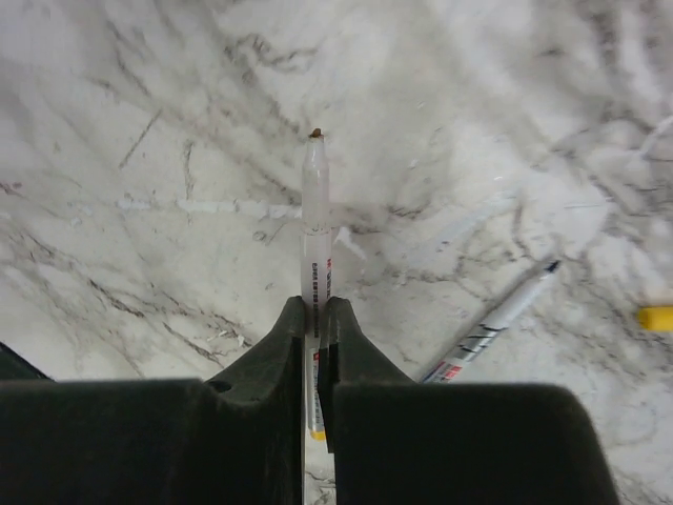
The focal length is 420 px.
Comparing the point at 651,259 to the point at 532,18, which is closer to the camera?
the point at 532,18

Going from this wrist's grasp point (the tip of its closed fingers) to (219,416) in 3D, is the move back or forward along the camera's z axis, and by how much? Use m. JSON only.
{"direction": "back", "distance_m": 0.112}

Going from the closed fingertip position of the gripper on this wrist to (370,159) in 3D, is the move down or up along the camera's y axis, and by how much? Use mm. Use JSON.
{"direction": "up", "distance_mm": 58}

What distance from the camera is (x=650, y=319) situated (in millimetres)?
192

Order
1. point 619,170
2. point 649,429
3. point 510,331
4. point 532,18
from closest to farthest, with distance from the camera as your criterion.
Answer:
point 532,18 → point 619,170 → point 510,331 → point 649,429

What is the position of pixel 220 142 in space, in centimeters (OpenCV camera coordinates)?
(-5.0, -4.7, 17.4)

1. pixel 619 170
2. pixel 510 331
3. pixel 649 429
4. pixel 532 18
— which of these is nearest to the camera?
pixel 532 18

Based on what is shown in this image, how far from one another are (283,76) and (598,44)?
0.401 feet

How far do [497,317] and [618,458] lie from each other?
0.13 m

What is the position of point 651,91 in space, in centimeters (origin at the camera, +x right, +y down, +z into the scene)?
(12.4, -6.5, 16.3)

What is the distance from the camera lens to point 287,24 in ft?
0.52

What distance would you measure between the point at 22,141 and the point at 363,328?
17.3 cm

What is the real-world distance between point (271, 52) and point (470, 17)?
0.08 meters

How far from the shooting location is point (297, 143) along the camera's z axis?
0.17 m

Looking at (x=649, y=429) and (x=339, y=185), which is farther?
(x=649, y=429)

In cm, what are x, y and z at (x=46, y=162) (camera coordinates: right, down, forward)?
(-12.7, -4.0, 17.9)

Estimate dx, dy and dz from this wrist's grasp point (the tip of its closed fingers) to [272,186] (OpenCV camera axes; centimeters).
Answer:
(-2.2, -4.8, 3.1)

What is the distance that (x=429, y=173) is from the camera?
0.18 metres

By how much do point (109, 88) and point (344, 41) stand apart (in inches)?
3.81

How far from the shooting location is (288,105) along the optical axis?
0.17 metres

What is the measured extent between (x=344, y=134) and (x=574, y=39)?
95 millimetres

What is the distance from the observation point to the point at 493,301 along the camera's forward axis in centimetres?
19.9

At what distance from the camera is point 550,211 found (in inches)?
7.16

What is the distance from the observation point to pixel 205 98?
16.8cm

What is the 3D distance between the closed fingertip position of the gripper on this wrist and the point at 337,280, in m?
0.05

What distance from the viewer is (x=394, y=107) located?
167 millimetres

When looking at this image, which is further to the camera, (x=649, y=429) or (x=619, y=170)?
(x=649, y=429)
